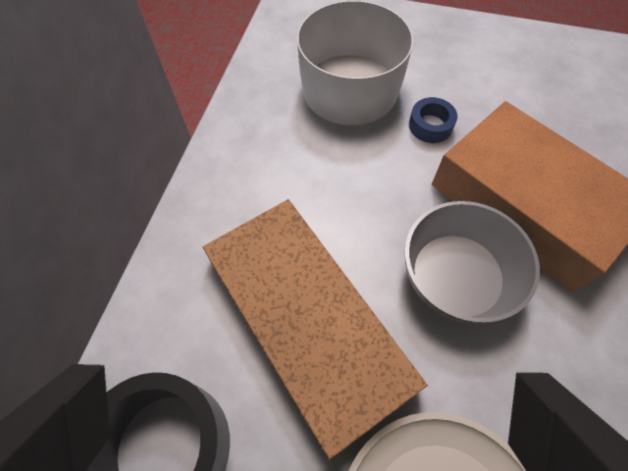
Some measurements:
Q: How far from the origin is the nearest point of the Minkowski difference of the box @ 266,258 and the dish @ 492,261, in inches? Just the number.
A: 1.6
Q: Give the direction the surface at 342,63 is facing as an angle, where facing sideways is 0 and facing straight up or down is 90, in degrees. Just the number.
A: 90
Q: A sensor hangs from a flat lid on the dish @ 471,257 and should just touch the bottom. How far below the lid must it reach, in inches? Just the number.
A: 1.5
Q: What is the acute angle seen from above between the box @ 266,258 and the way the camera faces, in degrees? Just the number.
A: 32
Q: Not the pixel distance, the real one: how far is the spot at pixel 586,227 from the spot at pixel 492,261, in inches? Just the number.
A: 3.2
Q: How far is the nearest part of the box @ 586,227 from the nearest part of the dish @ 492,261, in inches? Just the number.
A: 0.2
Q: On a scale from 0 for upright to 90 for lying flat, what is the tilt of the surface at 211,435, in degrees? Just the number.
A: 89
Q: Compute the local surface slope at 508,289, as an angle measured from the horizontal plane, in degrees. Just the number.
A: 66
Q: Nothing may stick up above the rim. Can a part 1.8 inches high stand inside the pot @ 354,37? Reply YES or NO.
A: YES
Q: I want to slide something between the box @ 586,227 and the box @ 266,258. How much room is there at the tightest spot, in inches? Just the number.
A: 5.6
